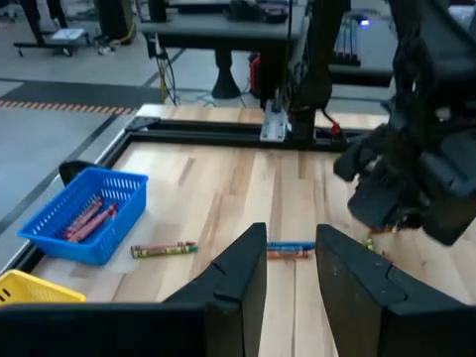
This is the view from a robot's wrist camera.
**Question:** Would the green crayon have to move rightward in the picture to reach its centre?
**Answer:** yes

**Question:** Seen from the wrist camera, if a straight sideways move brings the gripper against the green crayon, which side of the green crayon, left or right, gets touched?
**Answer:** right

